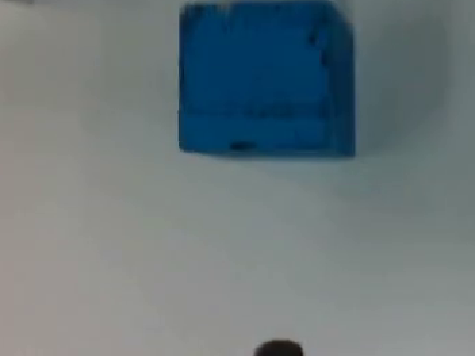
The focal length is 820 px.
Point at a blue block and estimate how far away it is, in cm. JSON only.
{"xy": [264, 65], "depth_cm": 26.1}
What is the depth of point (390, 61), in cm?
30.6
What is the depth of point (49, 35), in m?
0.33
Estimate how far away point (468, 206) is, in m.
0.30
